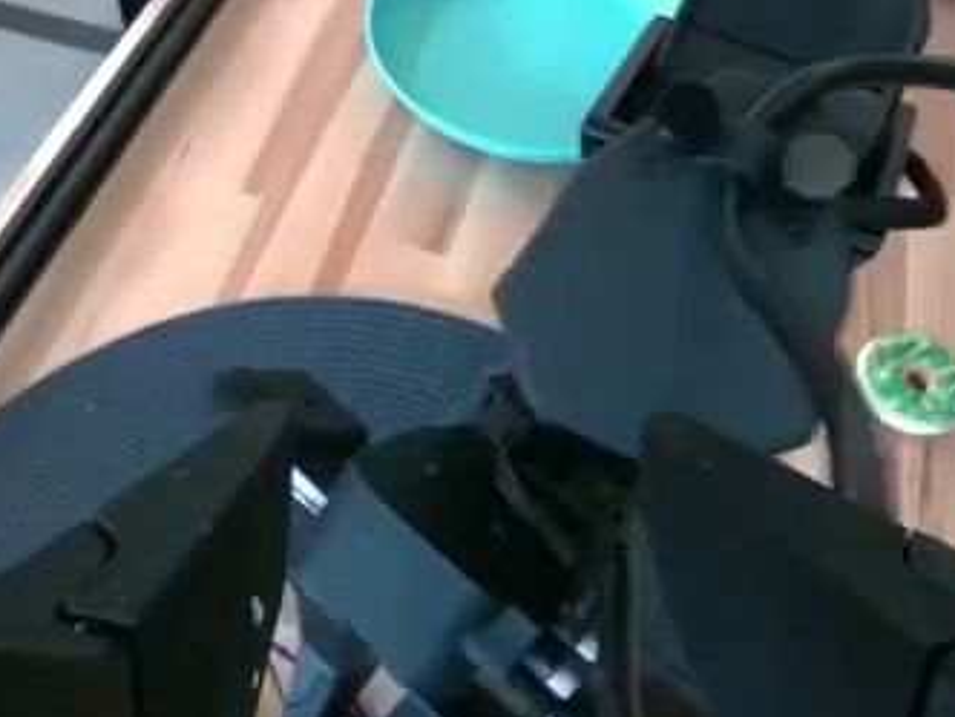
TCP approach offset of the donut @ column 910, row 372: 29.3 centimeters.
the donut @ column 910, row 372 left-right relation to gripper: Right.
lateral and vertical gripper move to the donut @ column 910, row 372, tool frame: Right: 22.2 centimeters, down: 12.4 centimeters.
